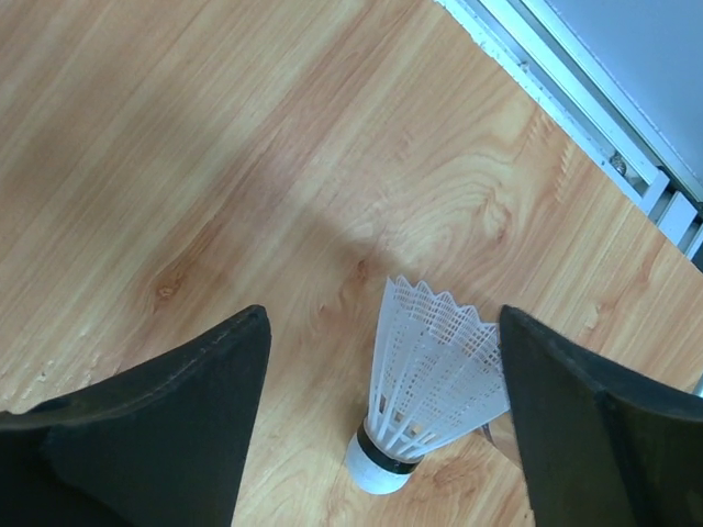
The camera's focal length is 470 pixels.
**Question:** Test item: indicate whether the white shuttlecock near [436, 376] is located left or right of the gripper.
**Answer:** Going by the photo, right.

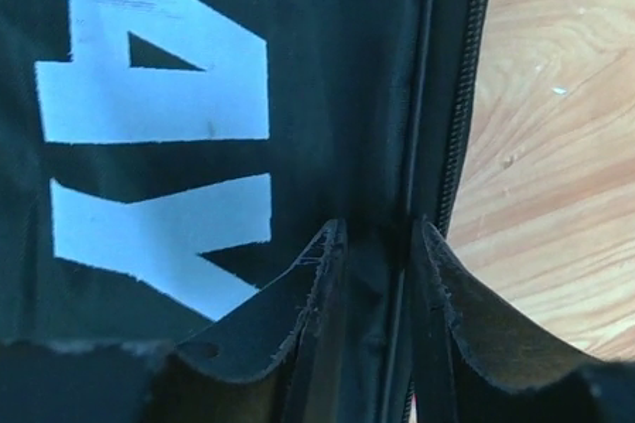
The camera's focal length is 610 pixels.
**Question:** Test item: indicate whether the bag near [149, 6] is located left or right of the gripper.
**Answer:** Going by the photo, left.

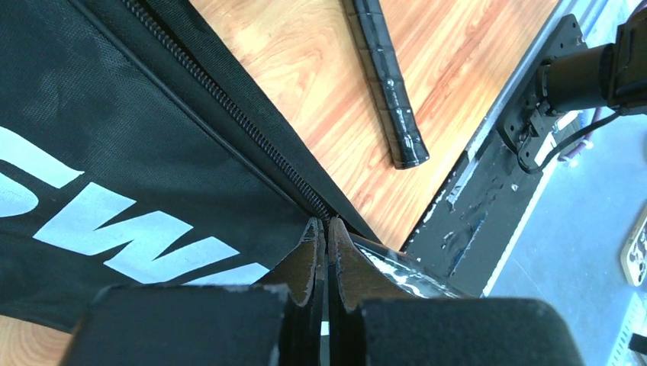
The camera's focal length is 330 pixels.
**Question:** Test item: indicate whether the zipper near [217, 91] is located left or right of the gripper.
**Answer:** Going by the photo, left.

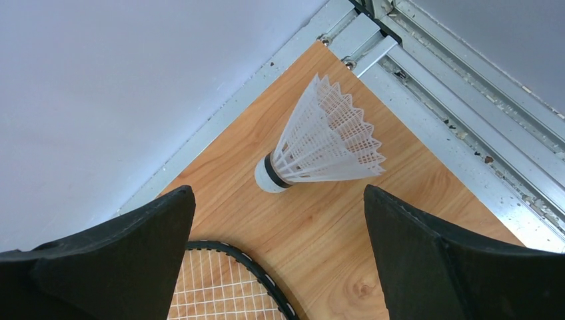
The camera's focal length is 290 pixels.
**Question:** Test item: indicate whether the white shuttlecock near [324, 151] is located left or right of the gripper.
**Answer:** Going by the photo, right.

